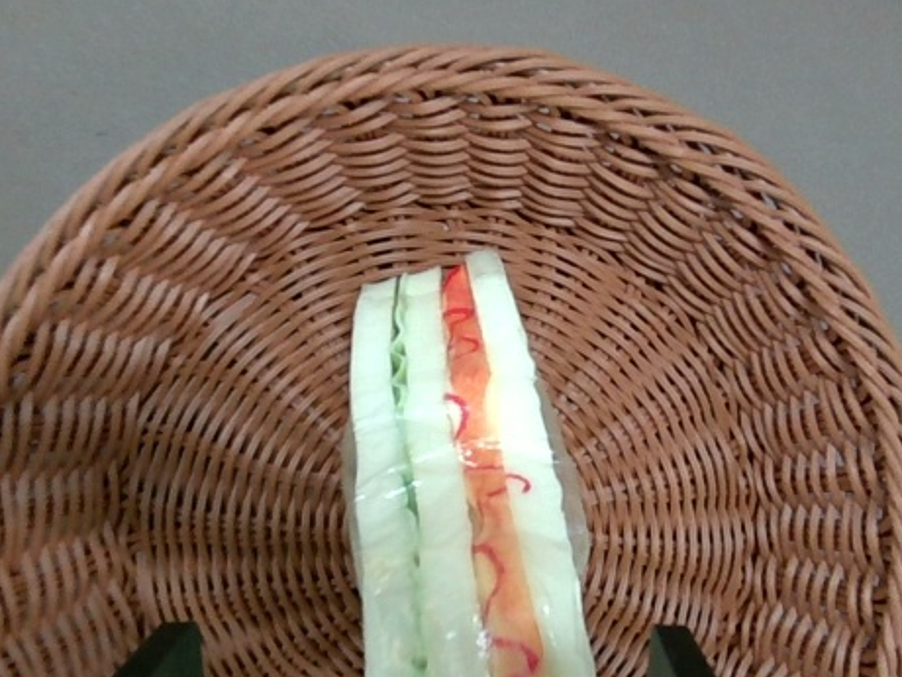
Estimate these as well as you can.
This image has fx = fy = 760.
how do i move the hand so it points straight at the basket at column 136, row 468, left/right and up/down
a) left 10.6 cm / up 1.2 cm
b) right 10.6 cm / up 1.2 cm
a)

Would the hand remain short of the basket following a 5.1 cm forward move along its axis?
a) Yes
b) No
a)

